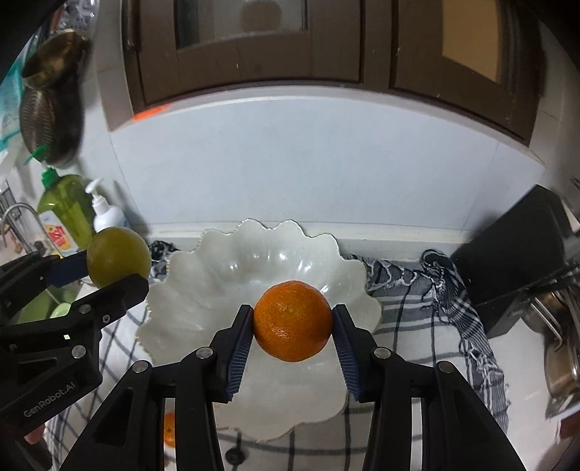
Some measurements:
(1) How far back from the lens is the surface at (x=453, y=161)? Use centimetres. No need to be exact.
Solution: 25 cm.
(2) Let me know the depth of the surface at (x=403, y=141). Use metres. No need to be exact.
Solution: 0.25 m.
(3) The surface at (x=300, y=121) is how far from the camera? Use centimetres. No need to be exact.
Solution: 24 cm.
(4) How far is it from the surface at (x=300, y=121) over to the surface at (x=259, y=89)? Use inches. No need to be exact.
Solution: 3 in.
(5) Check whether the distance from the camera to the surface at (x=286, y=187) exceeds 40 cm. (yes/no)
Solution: No.
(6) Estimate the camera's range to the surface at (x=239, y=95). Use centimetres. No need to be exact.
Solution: 24 cm.
